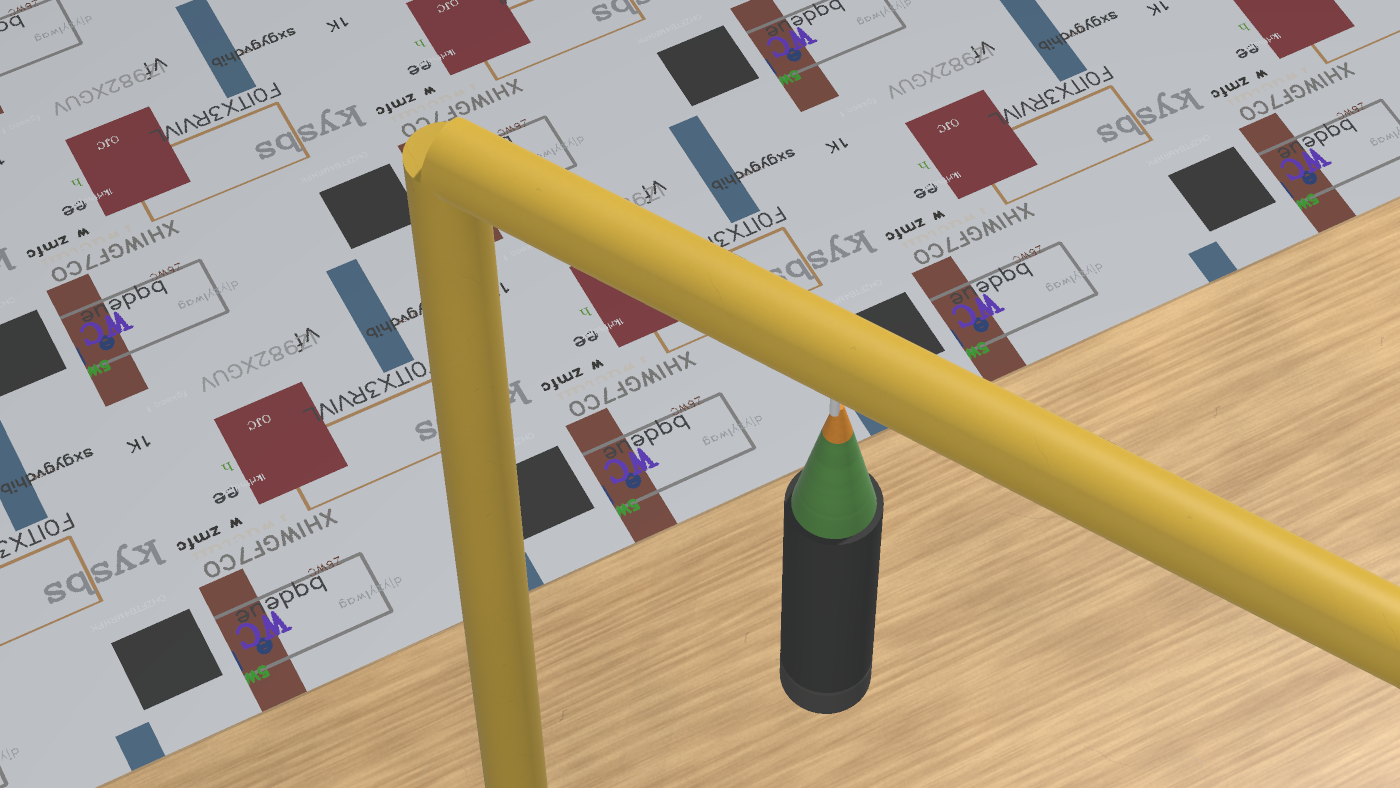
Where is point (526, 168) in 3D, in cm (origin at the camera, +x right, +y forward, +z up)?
(-2.6, 51.5, 3.4)

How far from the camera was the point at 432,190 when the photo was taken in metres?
0.522

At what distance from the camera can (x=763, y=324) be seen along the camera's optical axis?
501mm

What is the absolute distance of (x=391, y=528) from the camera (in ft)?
6.523

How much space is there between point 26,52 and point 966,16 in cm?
60.1

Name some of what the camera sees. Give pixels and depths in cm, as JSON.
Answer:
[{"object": "marker", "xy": [830, 573], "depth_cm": 54.3}]

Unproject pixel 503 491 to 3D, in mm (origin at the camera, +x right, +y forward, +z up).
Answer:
(-34, 598, -17)

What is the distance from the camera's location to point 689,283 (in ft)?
1.657

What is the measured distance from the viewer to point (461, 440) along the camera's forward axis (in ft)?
1.909

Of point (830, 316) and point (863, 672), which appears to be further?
point (863, 672)

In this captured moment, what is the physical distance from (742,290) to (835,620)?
76 mm

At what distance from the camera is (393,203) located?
2116 millimetres

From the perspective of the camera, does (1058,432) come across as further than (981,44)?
No

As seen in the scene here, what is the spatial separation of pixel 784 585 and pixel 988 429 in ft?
0.254

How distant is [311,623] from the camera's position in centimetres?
195.4

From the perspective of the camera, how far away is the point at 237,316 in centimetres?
207.1

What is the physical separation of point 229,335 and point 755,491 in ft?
3.536

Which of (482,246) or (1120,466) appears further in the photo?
(482,246)
